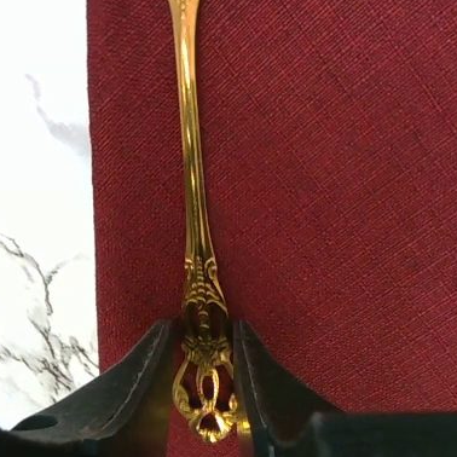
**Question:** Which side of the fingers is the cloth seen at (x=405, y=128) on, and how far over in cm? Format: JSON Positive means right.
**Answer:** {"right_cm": 5.4}

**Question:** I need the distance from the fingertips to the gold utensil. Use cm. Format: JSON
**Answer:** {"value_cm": 2.2}

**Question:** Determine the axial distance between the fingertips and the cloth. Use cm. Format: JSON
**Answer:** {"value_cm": 2.6}

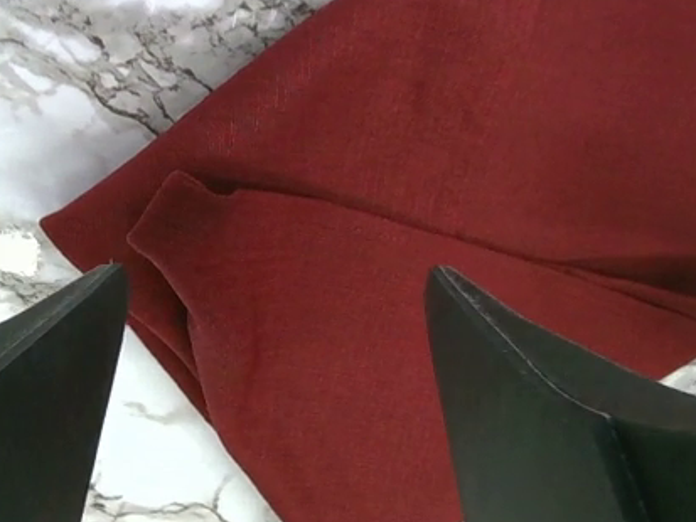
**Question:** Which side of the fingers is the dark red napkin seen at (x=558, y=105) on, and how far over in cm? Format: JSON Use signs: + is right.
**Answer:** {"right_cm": 11.2}

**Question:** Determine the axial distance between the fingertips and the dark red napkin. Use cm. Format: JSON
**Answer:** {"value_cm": 12.2}

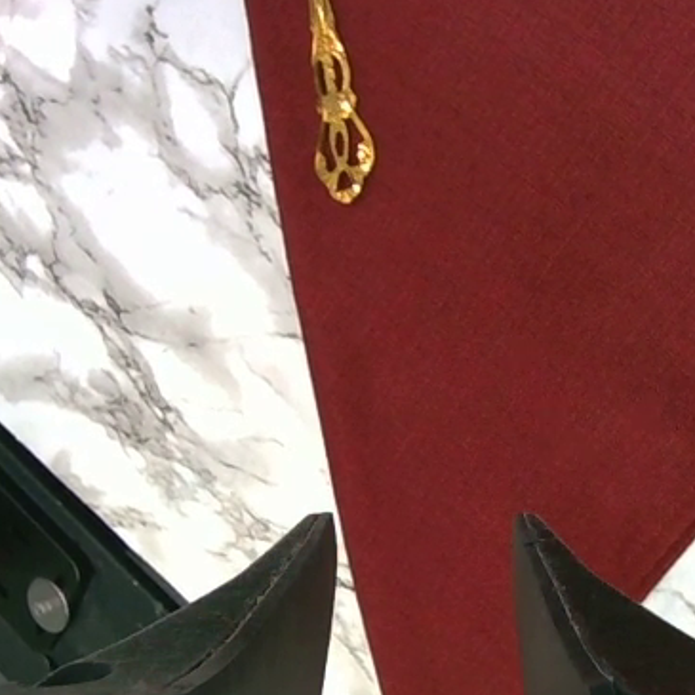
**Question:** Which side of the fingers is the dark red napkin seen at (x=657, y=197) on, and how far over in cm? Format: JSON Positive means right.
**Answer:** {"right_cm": 7.0}

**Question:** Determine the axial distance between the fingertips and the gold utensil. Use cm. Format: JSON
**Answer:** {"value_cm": 17.3}

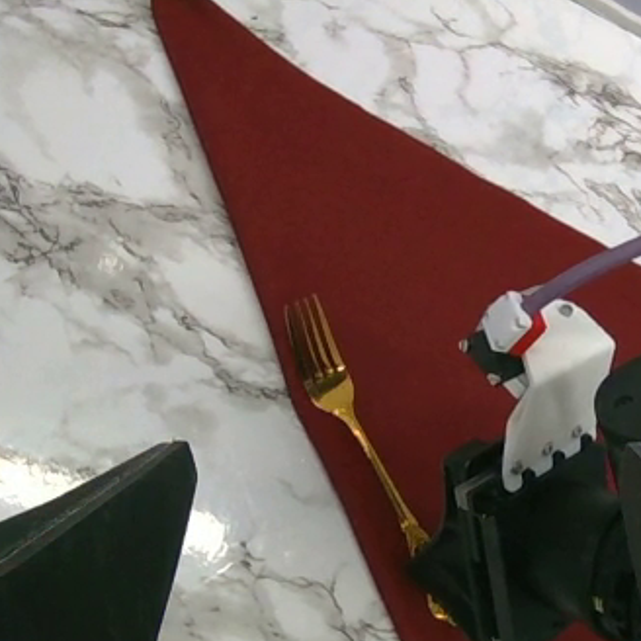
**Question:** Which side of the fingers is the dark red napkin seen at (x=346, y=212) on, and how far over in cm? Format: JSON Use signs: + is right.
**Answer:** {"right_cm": -5.0}

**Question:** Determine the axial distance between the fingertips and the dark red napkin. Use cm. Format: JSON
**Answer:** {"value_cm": 30.4}

